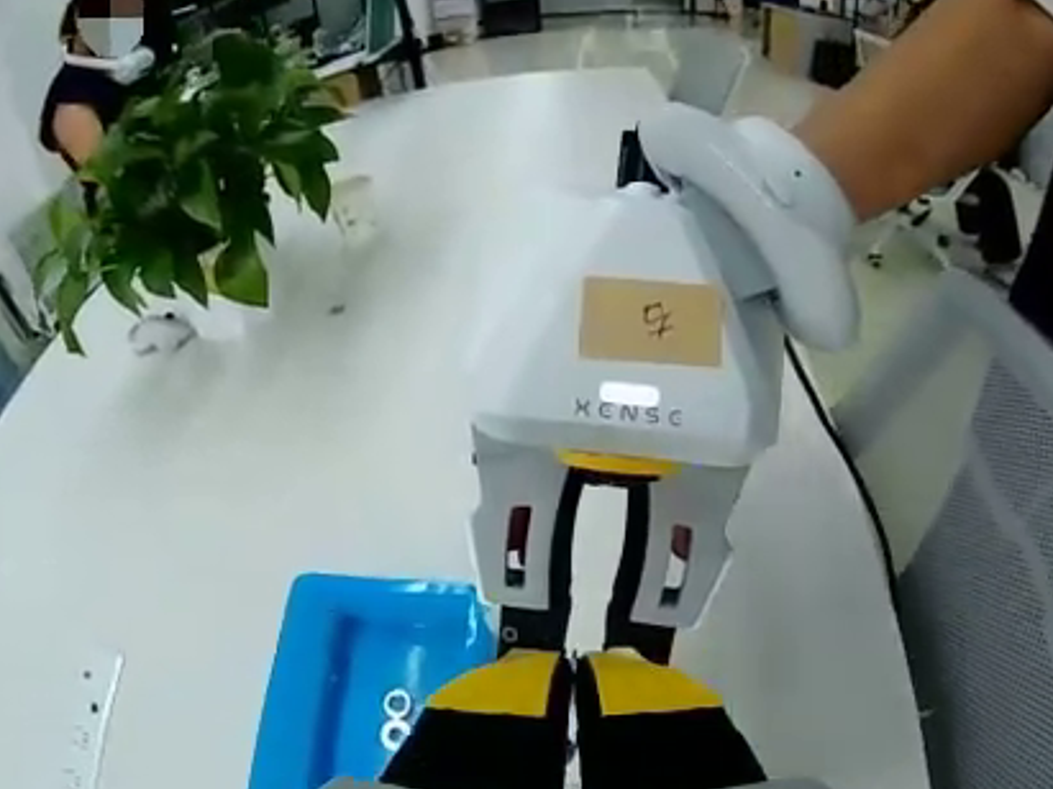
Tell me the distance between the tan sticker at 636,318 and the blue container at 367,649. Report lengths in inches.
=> approximately 11.8 inches
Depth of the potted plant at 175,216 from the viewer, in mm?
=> approximately 374 millimetres
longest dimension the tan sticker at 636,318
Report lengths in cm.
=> approximately 2.5 centimetres
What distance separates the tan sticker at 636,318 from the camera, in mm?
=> approximately 96 millimetres
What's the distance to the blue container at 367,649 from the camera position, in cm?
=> approximately 30.3 centimetres
